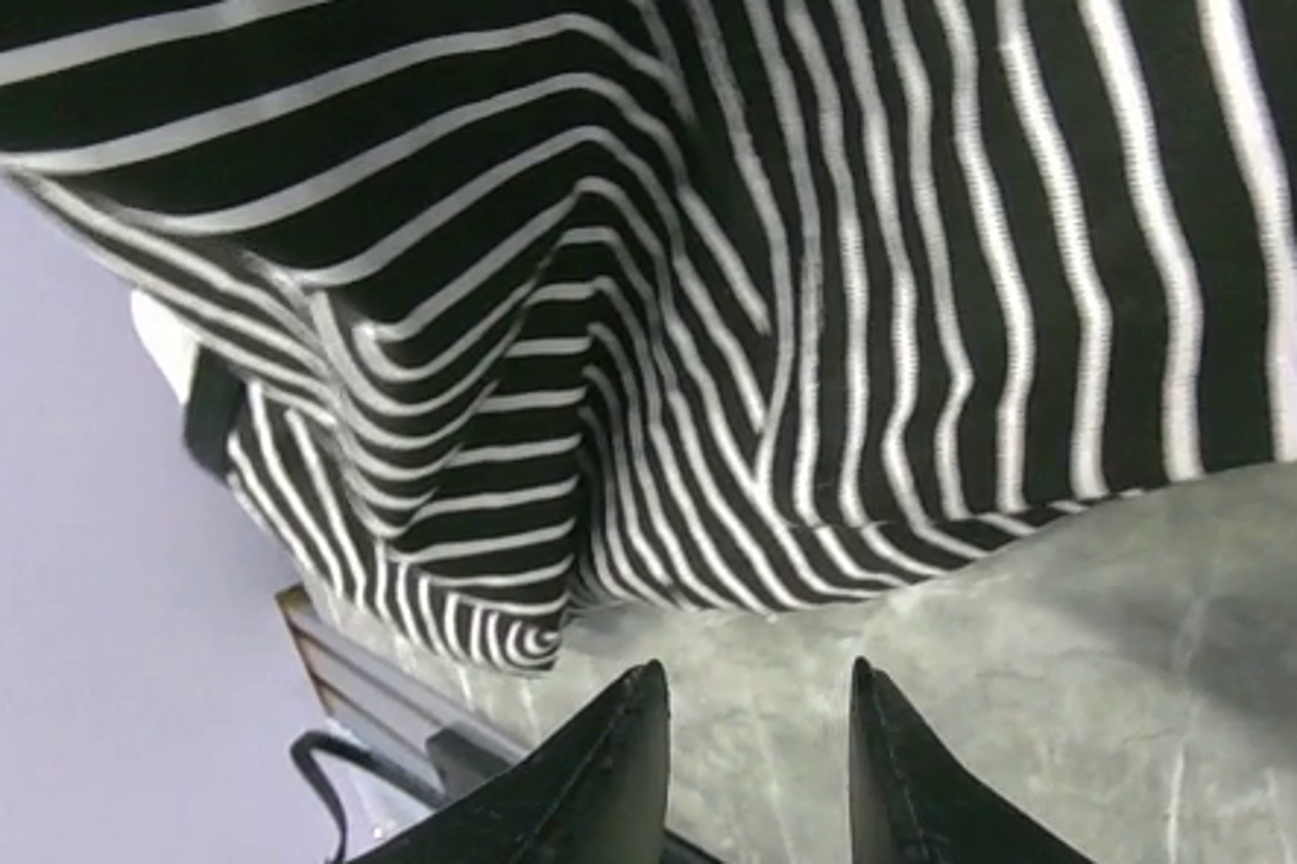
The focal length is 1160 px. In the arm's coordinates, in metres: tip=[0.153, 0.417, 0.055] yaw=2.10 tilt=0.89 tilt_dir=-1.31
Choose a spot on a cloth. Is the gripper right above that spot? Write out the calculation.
Cloth: at (666, 232)
Spot straight below the gripper: (960, 580)
Offset right in the picture ≈ -0.067 m
Offset up in the picture ≈ 0.032 m
Picture right, in the arm's axes = (cos(yaw), sin(yaw)) = (cos(2.10), sin(2.10)) = (-0.505, 0.863)
Picture up, in the arm's axes = (-sin(yaw), cos(yaw)) = (-0.863, -0.505)
Move = offset right · picture right + offset up · picture up = -0.067 · (-0.505, 0.863) + 0.032 · (-0.863, -0.505) = (0.006, -0.074) m
New position = tip + move = (0.153, 0.417) + (0.006, -0.074) = (0.159, 0.343) m
Length of the move = √(0.006² + (-0.074)²) = 0.074 m
Lined up (within 0.02 m)? 0.074 ≥ 0.02, so no
